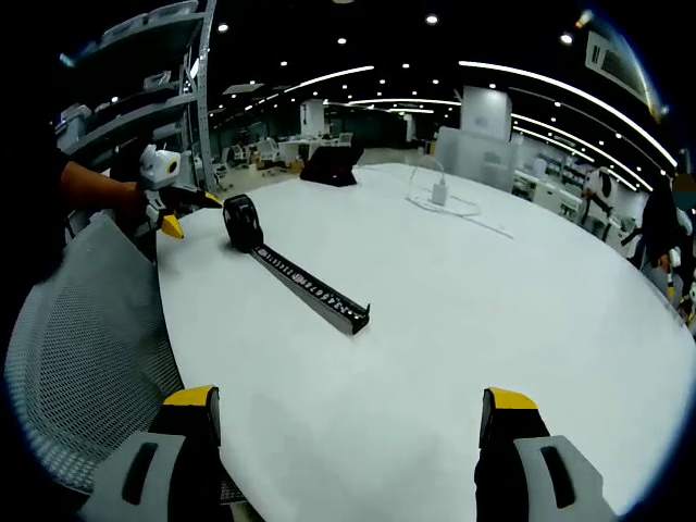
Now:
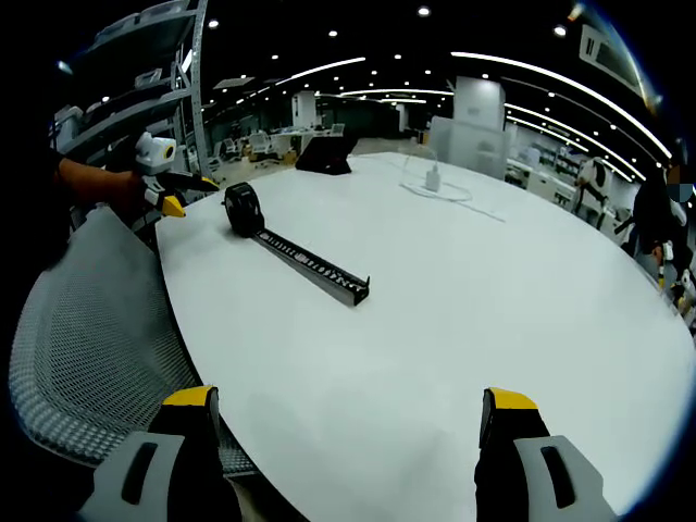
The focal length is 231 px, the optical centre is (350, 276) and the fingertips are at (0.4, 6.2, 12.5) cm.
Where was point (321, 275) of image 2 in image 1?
[318, 299]
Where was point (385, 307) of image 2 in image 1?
[385, 335]
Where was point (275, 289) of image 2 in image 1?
[270, 312]
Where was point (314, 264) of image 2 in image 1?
[312, 287]
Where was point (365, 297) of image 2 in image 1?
[364, 325]
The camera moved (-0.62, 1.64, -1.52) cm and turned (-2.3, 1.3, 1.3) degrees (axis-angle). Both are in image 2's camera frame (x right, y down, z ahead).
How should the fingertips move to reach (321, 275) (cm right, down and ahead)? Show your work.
In image 1: (318, 299)
Lens distortion: small
Corrected for the turn = (318, 299) rotated by (2.3, -1.3, -1.3) degrees = (313, 291)
Disparity in y = 291 − 275 = 16 px
Pixels from centre = 291 − 276 = 15 px
Depth = (focal length × move down − pixels from centre × move ahead) / disparity = (231 × 1.64 − 15 × (-1.52)) / 16 = (378.84 − (-22.8)) / 16 = 401.64 / 16 = 25.1 cm
Right of the camera = (x − centre x) × depth / focal length = (321 − 350) × 25.1 / 231 = -3.2 cm
Down from the camera = (y − centre y) × depth / focal length = (275 − 276) × 25.1 / 231 = -0.1 cm
From the fingertips = (right, down, depth) − fingertips = (-3.2, -0.1, 25.1) − (0.4, 6.2, 12.5) = (-3.6, -6.3, 12.6) cm
Between the fingers? no
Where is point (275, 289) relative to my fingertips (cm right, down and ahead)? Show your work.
In image 1: (270, 312)
Lens distortion: small
Corrected for the turn = (270, 312) rotated by (2.3, -1.3, -1.3) degrees = (265, 305)
Disparity in y = 305 − 289 = 16 px
Pixels from centre = 305 − 276 = 29 px
Depth = (focal length × move down − pixels from centre × move ahead) / disparity = (231 × 1.64 − 29 × (-1.52)) / 16 = (378.84 − (-44.08)) / 16 = 422.92 / 16 = 26.4 cm
Right of the camera ≈ -8.9 cm
Down from the camera ≈ 1.6 cm
From the fingertips = (right, down, depth) − fingertips = (-8.9, 1.6, 26.4) − (0.4, 6.2, 12.5) = (-9.3, -4.6, 13.9) cm
Between the fingers? no
